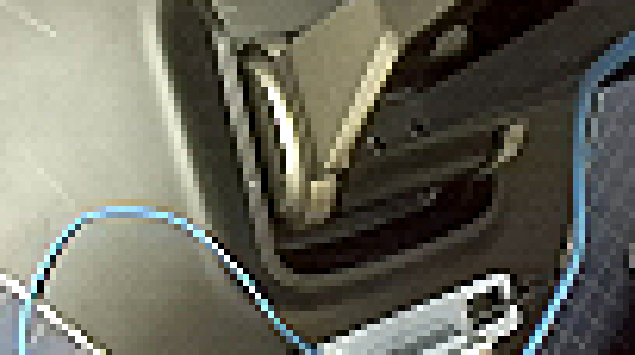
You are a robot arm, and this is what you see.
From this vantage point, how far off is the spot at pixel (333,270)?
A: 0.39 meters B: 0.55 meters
A: 0.39 meters
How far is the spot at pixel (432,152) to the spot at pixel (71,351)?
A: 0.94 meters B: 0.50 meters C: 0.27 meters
B: 0.50 meters
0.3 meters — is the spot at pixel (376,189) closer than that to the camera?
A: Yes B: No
B: No
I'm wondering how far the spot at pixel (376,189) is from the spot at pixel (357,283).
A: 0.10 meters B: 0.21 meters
A: 0.10 meters
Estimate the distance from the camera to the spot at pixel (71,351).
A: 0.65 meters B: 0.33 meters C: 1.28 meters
A: 0.65 meters
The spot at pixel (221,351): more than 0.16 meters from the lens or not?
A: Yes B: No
A: Yes
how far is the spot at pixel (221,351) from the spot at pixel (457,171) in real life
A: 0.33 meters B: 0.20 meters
B: 0.20 meters
